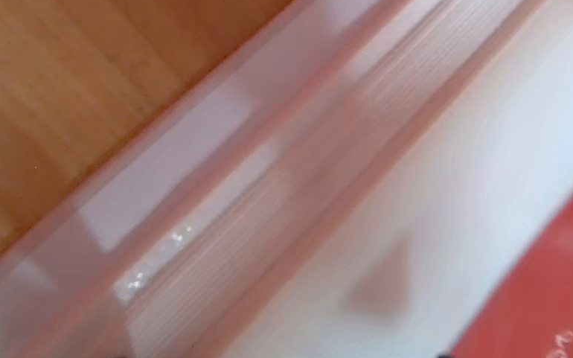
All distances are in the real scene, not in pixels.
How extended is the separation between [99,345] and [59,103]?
4.6 centimetres

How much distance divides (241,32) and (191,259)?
46mm

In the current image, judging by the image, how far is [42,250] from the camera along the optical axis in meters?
0.10

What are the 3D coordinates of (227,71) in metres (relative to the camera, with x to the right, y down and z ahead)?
(-0.012, -0.021, 0.102)

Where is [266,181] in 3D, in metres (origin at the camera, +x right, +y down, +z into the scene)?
(-0.005, 0.000, 0.111)

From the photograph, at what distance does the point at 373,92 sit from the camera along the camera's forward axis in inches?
4.66

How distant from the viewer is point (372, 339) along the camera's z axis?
129mm

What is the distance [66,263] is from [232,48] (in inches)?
2.01

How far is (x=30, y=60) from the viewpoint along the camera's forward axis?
3.31 inches

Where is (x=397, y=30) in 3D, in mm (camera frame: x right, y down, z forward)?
(27, -34, 118)

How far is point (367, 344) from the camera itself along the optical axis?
12.9 centimetres

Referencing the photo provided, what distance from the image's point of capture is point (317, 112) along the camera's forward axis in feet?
0.37

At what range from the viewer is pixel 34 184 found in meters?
0.09

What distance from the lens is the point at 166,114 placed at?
9.9 centimetres

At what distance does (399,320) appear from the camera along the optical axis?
0.433ft
